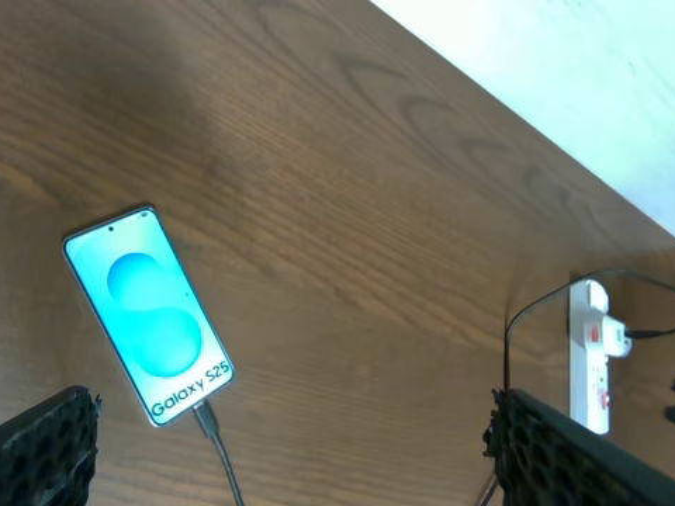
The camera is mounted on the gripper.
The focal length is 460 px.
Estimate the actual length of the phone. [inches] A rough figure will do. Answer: close to 6 inches
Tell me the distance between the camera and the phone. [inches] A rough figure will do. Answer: The camera is 13 inches from the phone.
